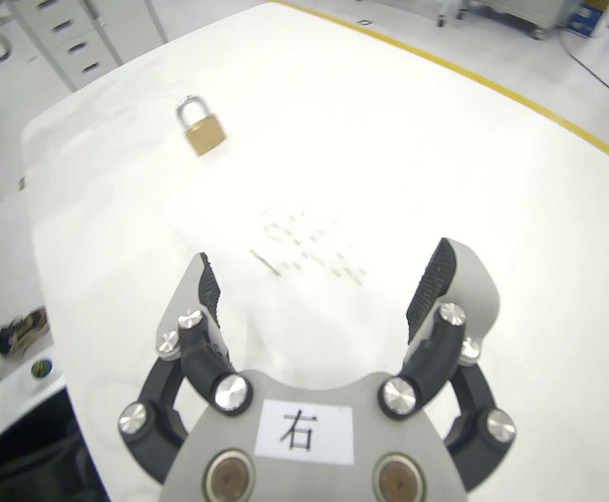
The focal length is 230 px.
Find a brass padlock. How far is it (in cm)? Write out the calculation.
Location: (206, 133)
Edges: (185, 131), (212, 114)
Size in pixels = √((212 − 185)² + (131 − 114)²) = 32 px
True size ≈ 3.8 cm
Distance from the camera = focal length × true size ÷ size in pixels = 230 × 3.8 ÷ 32 = 27.3 cm
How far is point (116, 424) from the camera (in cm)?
16.1
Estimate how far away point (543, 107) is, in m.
1.375
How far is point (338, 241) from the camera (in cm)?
21.3
